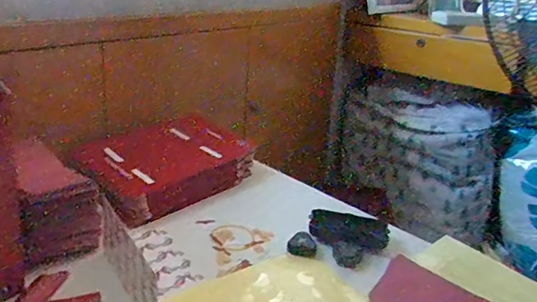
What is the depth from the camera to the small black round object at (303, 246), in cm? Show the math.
Edges: (286, 244), (316, 244)
Actual size parallel to the image plane: about 4.2 cm
Size in the image = 316 - 286 = 30 px
Focal length: about 430 px
Distance = focal length * actual size / size in the image = 430 * 4.2 / 30 = 60.2 cm
